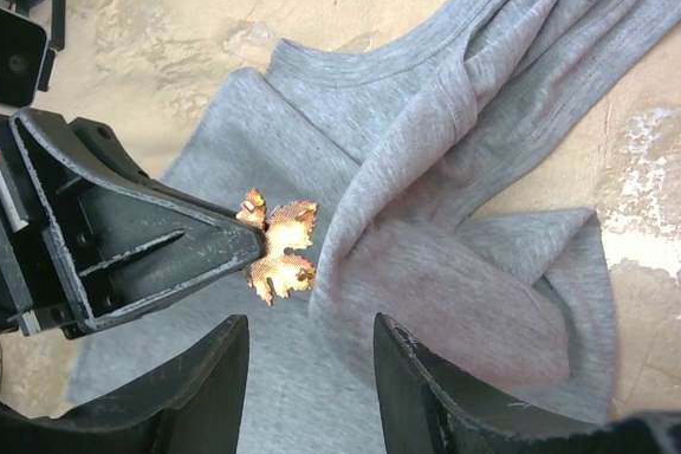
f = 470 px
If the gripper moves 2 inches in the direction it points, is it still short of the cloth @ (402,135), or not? yes
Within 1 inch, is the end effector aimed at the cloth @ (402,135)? no
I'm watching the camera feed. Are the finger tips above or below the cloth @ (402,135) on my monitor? below
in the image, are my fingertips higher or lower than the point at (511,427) higher
